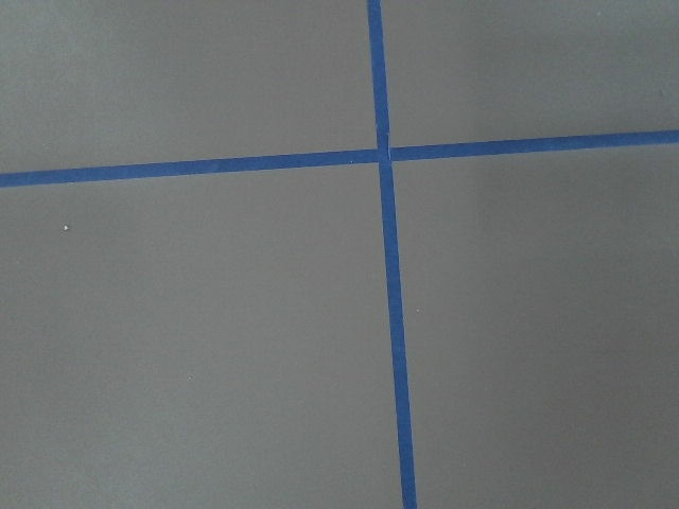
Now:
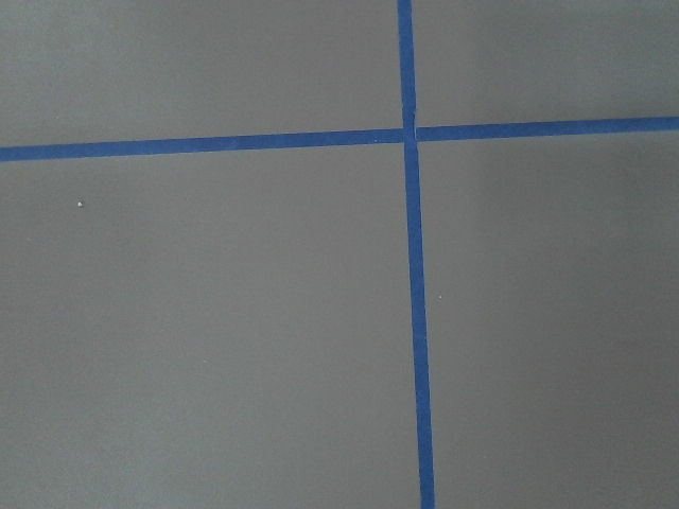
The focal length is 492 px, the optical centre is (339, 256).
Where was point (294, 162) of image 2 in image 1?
[273, 183]
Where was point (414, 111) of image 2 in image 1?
[388, 133]
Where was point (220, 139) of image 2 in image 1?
[201, 162]
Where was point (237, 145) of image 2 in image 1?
[218, 168]
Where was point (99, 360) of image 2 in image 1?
[86, 379]
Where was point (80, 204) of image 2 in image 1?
[66, 227]
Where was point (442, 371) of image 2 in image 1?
[421, 382]
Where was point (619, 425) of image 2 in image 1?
[592, 430]
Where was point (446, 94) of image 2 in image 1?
[417, 116]
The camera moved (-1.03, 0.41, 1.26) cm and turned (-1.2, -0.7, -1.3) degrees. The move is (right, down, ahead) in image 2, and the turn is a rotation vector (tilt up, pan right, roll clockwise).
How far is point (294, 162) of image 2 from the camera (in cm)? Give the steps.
Match in image 1: (273, 183)
Lens distortion: small
With the camera's turn undone = (273, 183) rotated by (1.2, 0.7, 1.3) degrees = (281, 171)
Shift in x = 281 − 294 = -13 px
Pixels from centre = 281 − 339 = -58 px
Depth = (focal length × move right − pixels from centre × move ahead) / shift = (492 × (-1.03) − (-58) × 1.26) / (-13) = (-506.76 − (-73.08)) / (-13) = -433.68 / (-13) = 33.4 cm
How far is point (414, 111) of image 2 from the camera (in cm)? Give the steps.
Match in image 1: (388, 133)
Lens distortion: small
With the camera's turn undone = (388, 133) rotated by (1.2, 0.7, 1.3) degrees = (397, 123)
Shift in x = 397 − 414 = -17 px
Pixels from centre = 397 − 339 = 58 px
Depth = (focal length × move right − pixels from centre × move ahead) / shift = (492 × (-1.03) − 58 × 1.26) / (-17) = (-506.76 − 73.08) / (-17) = -579.84 / (-17) = 34.1 cm
